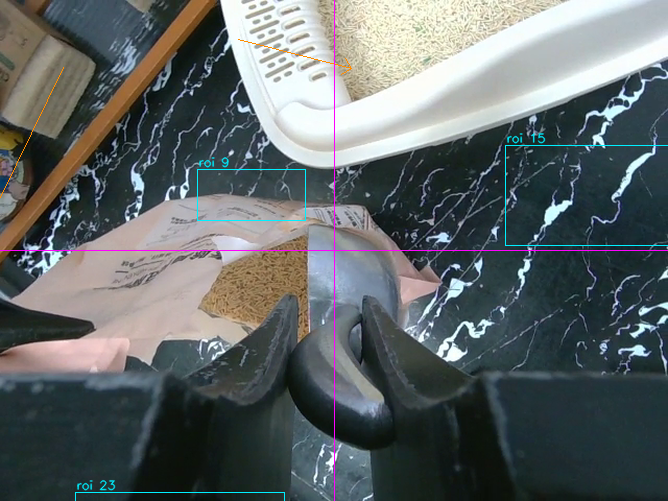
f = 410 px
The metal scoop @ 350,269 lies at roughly 173 mm from the camera.
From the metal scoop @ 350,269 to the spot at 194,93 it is 366 mm.
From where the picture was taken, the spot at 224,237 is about 204 mm away.
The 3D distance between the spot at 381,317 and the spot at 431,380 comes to 45 mm.
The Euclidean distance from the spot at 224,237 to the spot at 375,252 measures 76 mm.
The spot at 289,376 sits 99 mm from the camera.
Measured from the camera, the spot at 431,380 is 75 mm away.
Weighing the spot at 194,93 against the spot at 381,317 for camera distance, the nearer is the spot at 381,317.
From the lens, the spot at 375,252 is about 186 mm away.
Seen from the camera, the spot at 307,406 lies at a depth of 93 mm.
